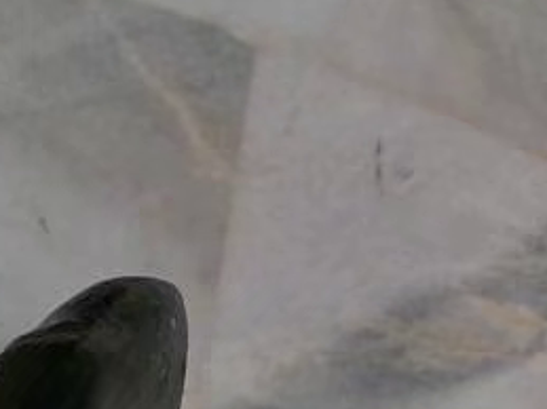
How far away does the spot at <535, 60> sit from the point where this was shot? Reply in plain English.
The distance between the lens and the spot at <535, 60> is 0.653 m.
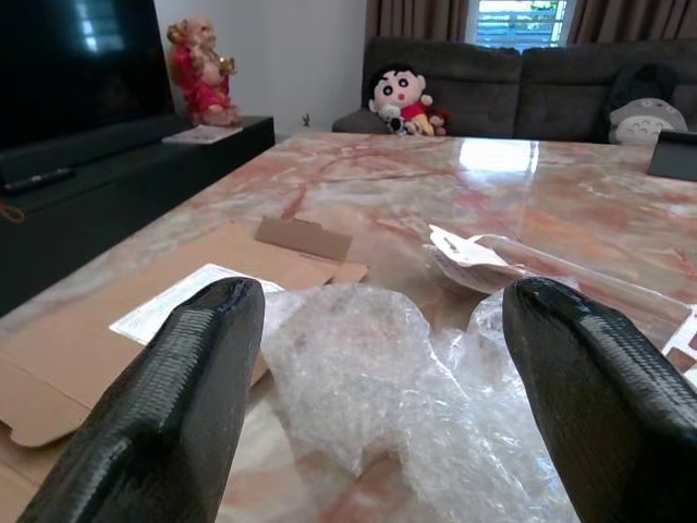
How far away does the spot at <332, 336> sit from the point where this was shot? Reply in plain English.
The distance between the lens and the spot at <332, 336> is 0.213 m.
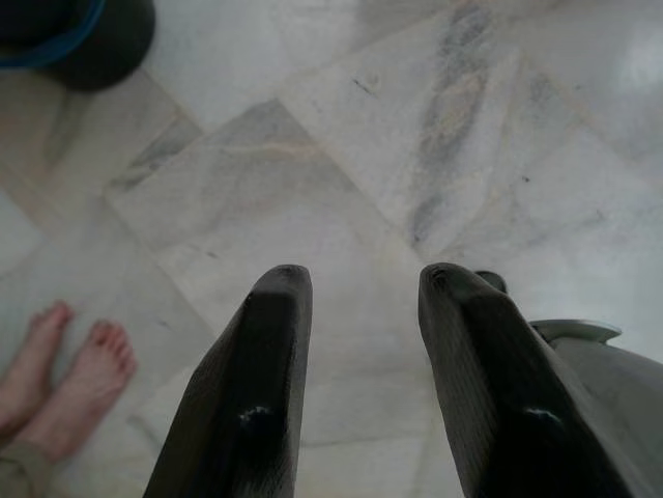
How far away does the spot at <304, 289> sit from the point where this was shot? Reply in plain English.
The distance between the lens and the spot at <304, 289> is 0.086 m.
